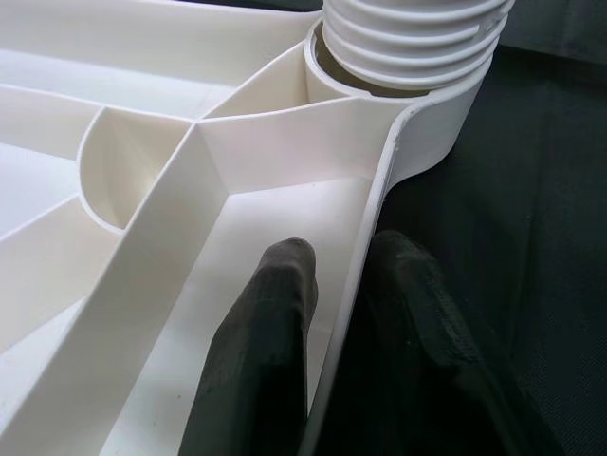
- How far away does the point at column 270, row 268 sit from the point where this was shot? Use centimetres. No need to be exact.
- 7 cm
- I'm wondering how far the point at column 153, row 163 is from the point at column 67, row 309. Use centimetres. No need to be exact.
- 6 cm
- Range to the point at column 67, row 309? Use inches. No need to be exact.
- 6 in
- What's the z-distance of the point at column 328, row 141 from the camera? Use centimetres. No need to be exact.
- 14 cm
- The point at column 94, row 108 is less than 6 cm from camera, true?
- nope
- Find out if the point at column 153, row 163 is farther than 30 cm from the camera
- nope
